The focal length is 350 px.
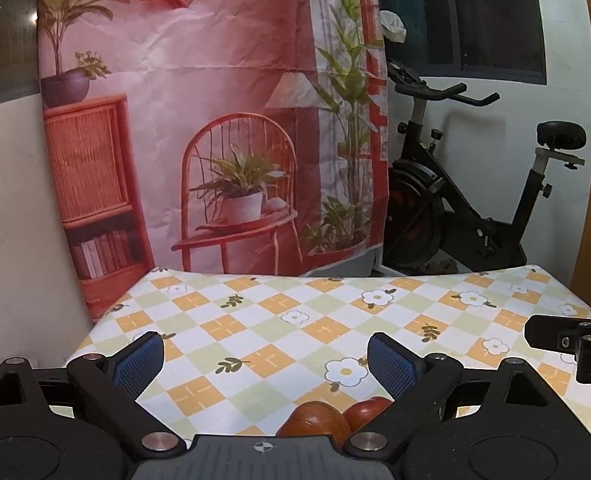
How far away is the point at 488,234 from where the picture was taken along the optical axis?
118.8 centimetres

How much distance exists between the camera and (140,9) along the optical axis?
70.9 centimetres

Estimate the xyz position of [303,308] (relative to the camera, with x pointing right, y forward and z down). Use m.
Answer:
(0.013, 0.588, 0.114)

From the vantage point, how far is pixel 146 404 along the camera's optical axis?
0.372 metres

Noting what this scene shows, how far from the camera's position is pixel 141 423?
61mm

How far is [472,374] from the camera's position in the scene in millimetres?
84

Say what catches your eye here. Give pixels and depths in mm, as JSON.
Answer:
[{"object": "exercise bike", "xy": [494, 240], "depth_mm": 1230}]

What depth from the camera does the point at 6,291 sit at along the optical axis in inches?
35.13

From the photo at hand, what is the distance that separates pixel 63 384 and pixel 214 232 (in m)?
0.978

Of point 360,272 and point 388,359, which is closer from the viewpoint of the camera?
point 388,359

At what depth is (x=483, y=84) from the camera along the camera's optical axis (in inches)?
53.25

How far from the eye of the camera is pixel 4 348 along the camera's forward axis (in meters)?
0.912

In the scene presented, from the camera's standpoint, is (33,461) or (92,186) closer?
(33,461)

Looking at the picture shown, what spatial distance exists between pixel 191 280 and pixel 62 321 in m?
0.749

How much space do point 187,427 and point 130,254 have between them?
642 millimetres

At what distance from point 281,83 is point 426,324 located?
0.853m

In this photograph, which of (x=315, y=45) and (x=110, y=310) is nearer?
(x=110, y=310)

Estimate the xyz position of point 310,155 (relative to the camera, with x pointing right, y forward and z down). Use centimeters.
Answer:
(5.4, 120.2, -29.0)
